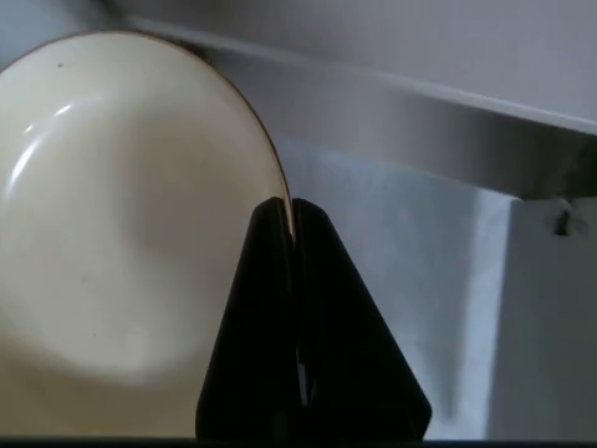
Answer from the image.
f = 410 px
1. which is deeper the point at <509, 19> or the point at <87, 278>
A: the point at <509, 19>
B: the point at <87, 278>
A
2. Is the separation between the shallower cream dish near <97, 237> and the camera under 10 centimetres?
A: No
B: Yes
A
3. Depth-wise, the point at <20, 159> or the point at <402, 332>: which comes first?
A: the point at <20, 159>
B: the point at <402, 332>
A
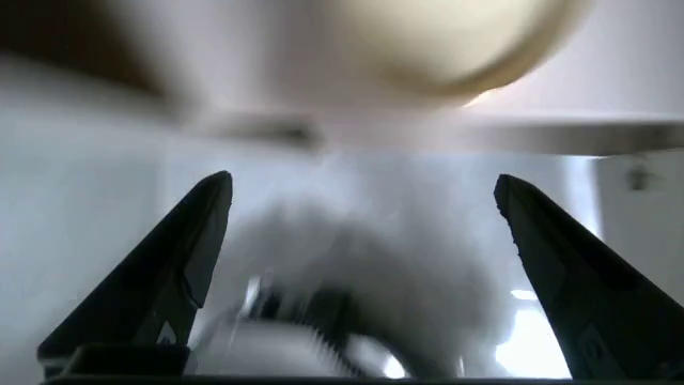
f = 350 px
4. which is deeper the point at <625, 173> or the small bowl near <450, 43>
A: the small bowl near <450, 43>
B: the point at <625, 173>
B
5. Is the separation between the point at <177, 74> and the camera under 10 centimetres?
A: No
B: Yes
A
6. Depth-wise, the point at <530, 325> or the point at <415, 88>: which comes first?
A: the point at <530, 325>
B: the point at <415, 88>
B
